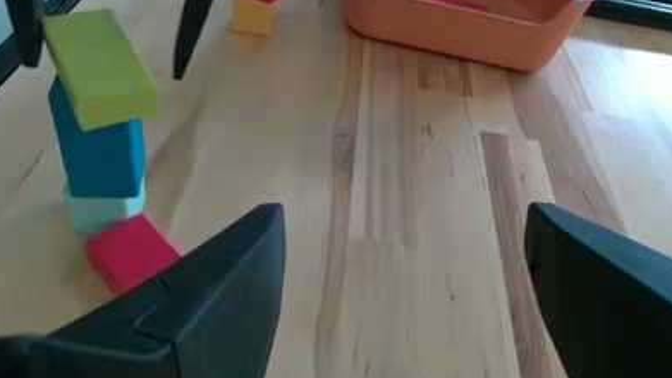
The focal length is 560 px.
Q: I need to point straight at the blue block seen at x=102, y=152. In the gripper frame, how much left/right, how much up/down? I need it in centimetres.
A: left by 12.2, down by 3.7
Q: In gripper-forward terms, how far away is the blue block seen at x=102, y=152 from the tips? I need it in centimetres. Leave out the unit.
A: 12.5
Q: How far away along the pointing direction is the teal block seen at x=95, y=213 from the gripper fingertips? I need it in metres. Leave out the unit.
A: 0.141
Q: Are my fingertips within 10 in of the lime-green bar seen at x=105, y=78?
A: yep
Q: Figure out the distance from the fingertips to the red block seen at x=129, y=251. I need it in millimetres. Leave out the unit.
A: 195
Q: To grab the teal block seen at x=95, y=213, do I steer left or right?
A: left
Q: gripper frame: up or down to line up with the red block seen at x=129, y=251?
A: down
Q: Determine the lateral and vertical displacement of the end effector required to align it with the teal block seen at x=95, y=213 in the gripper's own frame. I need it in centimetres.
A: left by 13.8, down by 7.6
